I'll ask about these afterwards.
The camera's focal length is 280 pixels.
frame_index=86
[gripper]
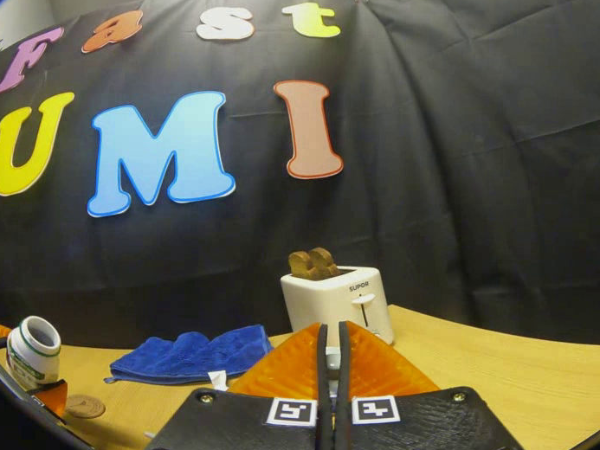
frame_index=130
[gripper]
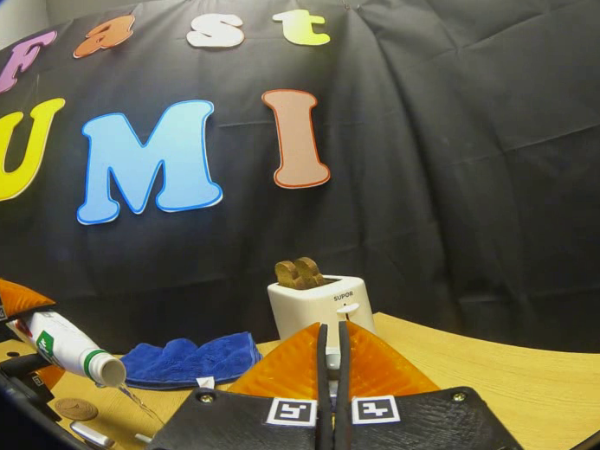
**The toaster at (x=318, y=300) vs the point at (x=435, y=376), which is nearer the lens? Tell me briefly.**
Looks like the point at (x=435, y=376).

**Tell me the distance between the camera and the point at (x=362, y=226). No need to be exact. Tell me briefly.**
Looks like 73 cm.

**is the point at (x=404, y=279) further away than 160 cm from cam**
no

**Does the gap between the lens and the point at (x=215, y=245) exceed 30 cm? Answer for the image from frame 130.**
yes

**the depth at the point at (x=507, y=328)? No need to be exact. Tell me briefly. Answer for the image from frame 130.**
The depth is 39 cm.

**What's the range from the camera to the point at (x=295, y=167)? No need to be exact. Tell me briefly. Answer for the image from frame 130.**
70 cm or so.

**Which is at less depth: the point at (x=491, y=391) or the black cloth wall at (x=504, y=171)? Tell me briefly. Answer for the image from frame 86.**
The point at (x=491, y=391) is closest.

